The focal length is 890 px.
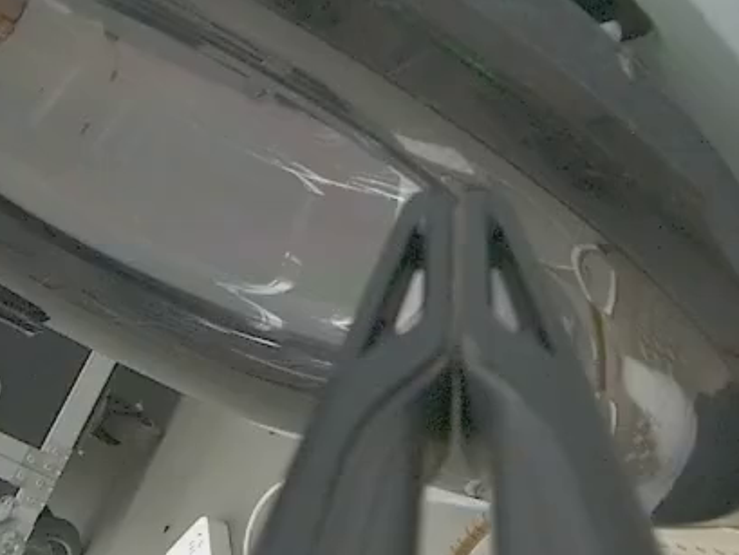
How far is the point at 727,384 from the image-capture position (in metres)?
0.203

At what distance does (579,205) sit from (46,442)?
117.3cm

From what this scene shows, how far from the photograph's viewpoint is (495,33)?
0.452ft

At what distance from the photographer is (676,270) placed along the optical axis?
0.166m

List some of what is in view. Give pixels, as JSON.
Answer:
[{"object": "door", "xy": [8, 62]}]

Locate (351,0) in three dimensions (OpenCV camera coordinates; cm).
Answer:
(-0.3, -4.3, 13.4)

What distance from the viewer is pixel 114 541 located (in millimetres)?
1323

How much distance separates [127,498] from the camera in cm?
137.2

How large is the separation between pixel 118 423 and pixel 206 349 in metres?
0.873

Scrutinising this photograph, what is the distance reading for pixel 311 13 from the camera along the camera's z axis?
0.447 ft

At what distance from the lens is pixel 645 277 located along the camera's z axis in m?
0.170

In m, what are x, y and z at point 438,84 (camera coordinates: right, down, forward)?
(0.011, -0.032, 0.142)

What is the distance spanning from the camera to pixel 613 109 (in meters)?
0.145
